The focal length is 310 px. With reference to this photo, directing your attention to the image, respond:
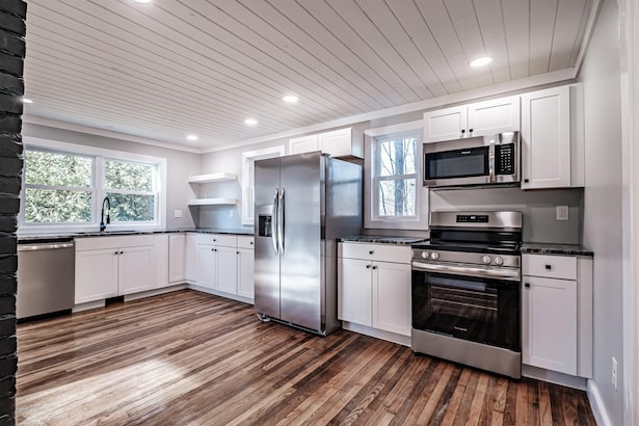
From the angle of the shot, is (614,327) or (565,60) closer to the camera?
(614,327)

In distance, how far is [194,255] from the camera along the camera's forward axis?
476cm

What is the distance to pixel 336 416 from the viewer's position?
1864 millimetres

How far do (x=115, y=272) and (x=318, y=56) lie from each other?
3.71 m

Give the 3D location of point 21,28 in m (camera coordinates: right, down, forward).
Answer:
(-0.89, -0.55, 0.92)

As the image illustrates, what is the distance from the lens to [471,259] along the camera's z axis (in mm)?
2409

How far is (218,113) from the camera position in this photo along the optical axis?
12.1 ft

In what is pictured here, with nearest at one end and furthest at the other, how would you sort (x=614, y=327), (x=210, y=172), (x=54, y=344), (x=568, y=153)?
(x=614, y=327) < (x=568, y=153) < (x=54, y=344) < (x=210, y=172)

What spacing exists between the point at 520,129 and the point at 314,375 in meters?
2.51

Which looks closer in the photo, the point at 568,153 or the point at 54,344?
the point at 568,153

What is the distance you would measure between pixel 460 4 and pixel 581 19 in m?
0.80

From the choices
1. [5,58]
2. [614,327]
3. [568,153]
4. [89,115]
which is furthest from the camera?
[89,115]

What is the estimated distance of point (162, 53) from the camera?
2.31 m

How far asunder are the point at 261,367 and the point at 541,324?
207 centimetres

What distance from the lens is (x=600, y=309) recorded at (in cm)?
183

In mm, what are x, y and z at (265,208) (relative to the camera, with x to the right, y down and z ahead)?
(-615, -54, 3520)

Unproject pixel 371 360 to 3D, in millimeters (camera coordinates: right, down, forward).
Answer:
(428, 1220, 2598)

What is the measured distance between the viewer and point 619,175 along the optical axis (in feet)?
4.68

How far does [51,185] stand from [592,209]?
5580 millimetres

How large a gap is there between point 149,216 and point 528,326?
5120 millimetres

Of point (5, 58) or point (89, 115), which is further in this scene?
point (89, 115)

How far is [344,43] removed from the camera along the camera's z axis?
219cm

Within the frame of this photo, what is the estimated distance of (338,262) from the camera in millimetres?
3272
